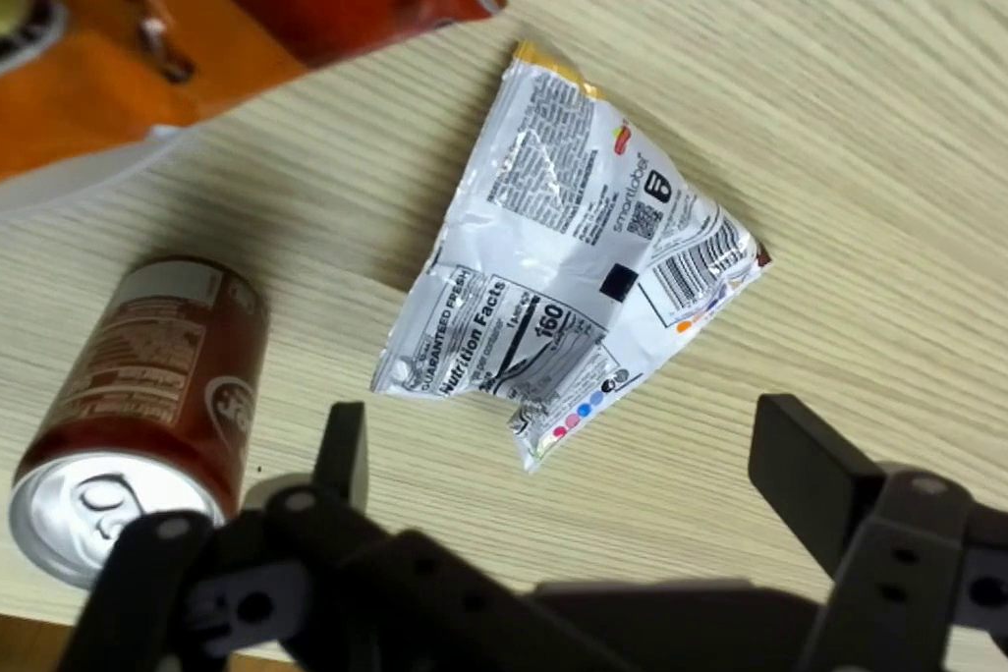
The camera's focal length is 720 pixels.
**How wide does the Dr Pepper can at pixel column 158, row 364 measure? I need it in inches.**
The real-world width of the Dr Pepper can at pixel column 158, row 364 is close to 2.2 inches.

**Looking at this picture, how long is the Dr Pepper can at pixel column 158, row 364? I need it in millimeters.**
The estimate for the length of the Dr Pepper can at pixel column 158, row 364 is 112 millimeters.

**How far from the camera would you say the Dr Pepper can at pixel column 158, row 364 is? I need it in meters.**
The Dr Pepper can at pixel column 158, row 364 is at a depth of 0.199 meters.

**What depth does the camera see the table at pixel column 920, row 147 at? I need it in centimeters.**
The range from the camera to the table at pixel column 920, row 147 is 25.8 centimeters.

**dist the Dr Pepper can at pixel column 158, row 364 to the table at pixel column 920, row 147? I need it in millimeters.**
From the Dr Pepper can at pixel column 158, row 364 to the table at pixel column 920, row 147 it is 270 millimeters.

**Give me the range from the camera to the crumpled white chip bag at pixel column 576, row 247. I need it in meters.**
Looking through the camera, the crumpled white chip bag at pixel column 576, row 247 is about 0.243 meters away.

